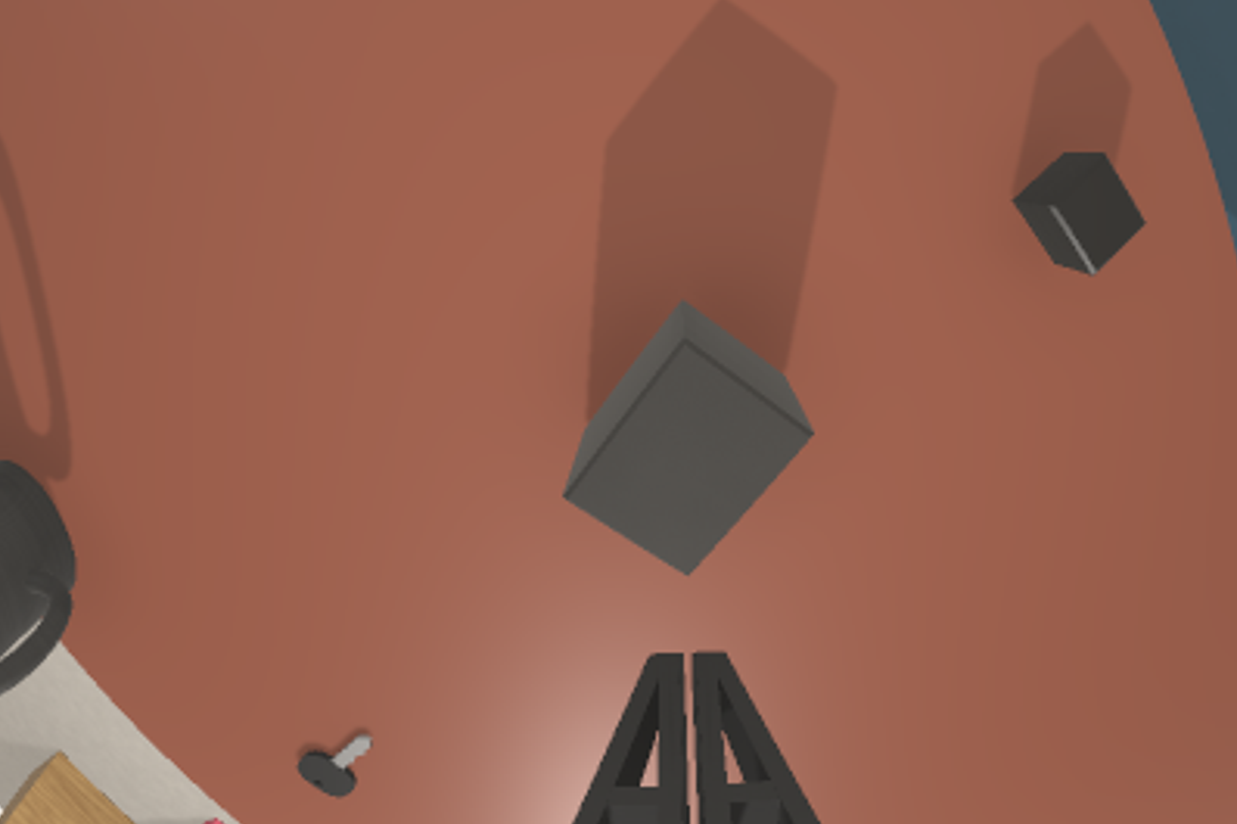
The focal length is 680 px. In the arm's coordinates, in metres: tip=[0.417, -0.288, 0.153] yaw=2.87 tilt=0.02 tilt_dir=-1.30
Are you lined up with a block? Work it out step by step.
Block: at (688, 439)
Where the gripper would land: (684, 490)
Error right in the image ≈ 0.002 m
Error up in the image ≈ 0.012 m
Image right, in the arm's axes = (cos(yaw), sin(yaw)) = (cos(2.87), sin(2.87)) = (-0.963, 0.268)
Image up, in the arm's axes = (-sin(yaw), cos(yaw)) = (-0.268, -0.963)
Move = error right * image right + error up * image up = 0.002 * (-0.963, 0.268) + 0.012 * (-0.268, -0.963) = (-0.005, -0.011) m
Goal = tip + move = (0.417, -0.288) + (-0.005, -0.011) = (0.412, -0.299) m
Length of the move = sqrt((-0.005)^2 + (-0.011)^2) = 0.012 m
Lined up (within 0.02 m)? 0.012 < 0.02, so yes
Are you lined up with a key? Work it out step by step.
Key: at (334, 766)
Where the gripper would land: (684, 490)
Error right in the image ≈ -0.151 m
Error up in the image ≈ -0.146 m
Image right, in the arm's axes = (cos(yaw), sin(yaw)) = (cos(2.87), sin(2.87)) = (-0.963, 0.268)
Image up, in the arm's axes = (-sin(yaw), cos(yaw)) = (-0.268, -0.963)
Move = error right * image right + error up * image up = -0.151 * (-0.963, 0.268) + (-0.146) * (-0.268, -0.963) = (0.185, 0.100) m
Goal = tip + move = (0.417, -0.288) + (0.185, 0.100) = (0.602, -0.188) m
Length of the move = sqrt(0.185^2 + 0.100^2) = 0.210 m
Lined up (within 0.02 m)? 0.210 >= 0.02, so no
